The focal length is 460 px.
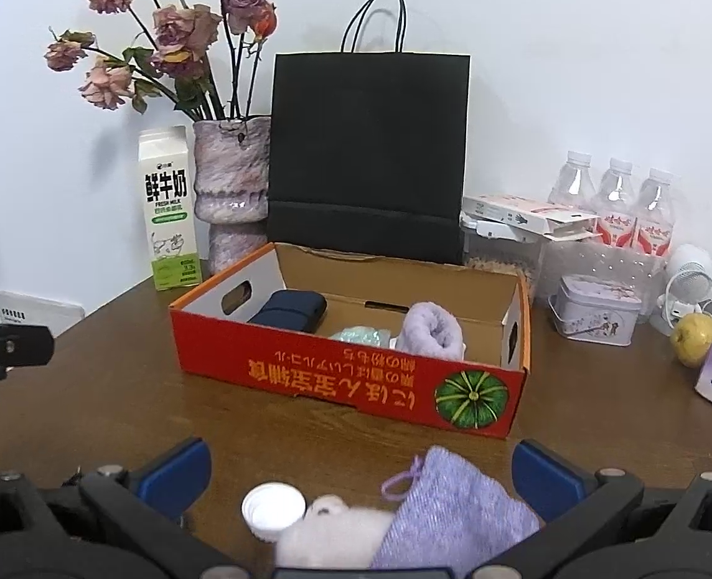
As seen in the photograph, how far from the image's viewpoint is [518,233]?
523 mm

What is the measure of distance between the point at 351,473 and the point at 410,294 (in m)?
0.292

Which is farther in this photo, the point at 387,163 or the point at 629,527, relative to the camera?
the point at 387,163

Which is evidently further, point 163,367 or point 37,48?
point 37,48

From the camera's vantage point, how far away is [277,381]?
0.403 m

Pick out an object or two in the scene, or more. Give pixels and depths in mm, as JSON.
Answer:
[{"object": "white cap", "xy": [272, 510], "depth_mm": 266}, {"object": "red cardboard box", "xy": [350, 376], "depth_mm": 375}, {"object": "dark blue pouch", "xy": [294, 311], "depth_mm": 501}, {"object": "pear", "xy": [696, 339], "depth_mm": 437}, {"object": "small tin", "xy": [599, 311], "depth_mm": 508}, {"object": "lilac drawstring pouch", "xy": [455, 513], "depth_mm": 210}]

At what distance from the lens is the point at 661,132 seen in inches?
20.55

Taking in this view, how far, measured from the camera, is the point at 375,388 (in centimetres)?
37.2

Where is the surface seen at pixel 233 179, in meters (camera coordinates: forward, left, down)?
(0.594, 0.163, -0.149)

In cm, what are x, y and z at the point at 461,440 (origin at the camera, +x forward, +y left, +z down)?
(35.8, -8.7, 12.3)

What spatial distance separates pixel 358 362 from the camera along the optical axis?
0.367 meters

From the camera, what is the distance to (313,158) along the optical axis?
1.868 ft

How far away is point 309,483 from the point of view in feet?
1.023

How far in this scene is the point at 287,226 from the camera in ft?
1.997

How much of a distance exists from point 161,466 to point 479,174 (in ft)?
1.999

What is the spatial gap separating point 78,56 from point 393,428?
671 mm

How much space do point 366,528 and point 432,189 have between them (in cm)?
41.1
